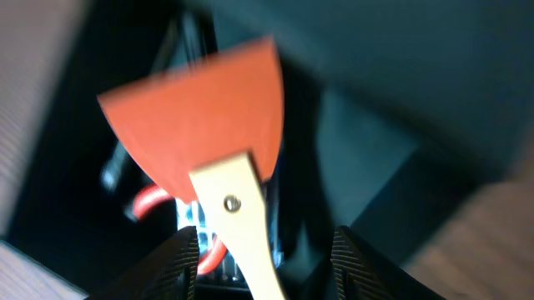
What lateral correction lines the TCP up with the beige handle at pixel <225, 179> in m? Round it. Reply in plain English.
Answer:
0.02 m left or so.
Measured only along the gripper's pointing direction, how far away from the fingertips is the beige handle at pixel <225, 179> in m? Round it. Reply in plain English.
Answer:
Still 0.06 m.
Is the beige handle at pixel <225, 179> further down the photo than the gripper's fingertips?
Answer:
No.
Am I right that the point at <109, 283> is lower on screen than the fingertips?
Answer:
Yes.
